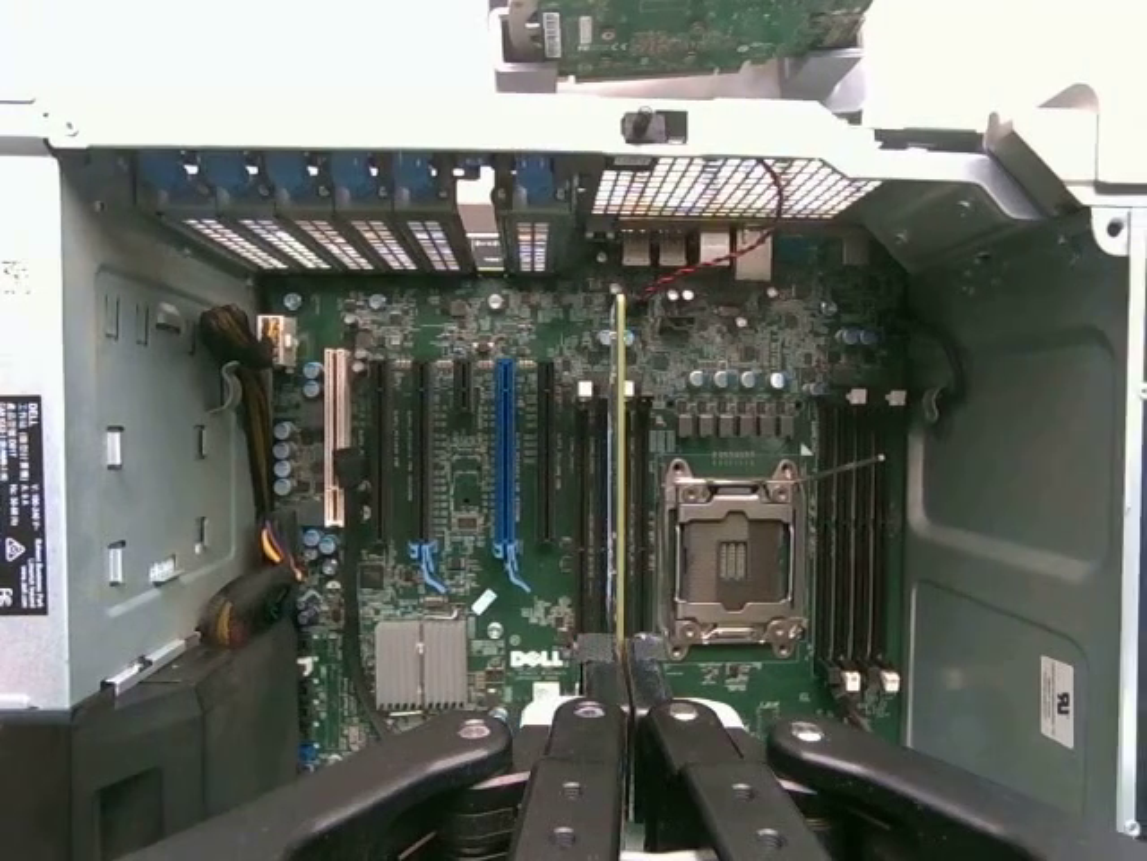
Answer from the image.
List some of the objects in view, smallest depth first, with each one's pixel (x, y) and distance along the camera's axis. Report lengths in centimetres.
1. black cable bundle: [228, 334], 28.0 cm
2. black cable bundle: [257, 600], 28.8 cm
3. green circuit board: [585, 38], 31.9 cm
4. black cable bundle: [948, 395], 33.5 cm
5. black cable bundle: [348, 573], 34.6 cm
6. black cable bundle: [846, 705], 34.7 cm
7. green circuit board: [730, 377], 36.0 cm
8. silver CPU socket: [732, 571], 36.0 cm

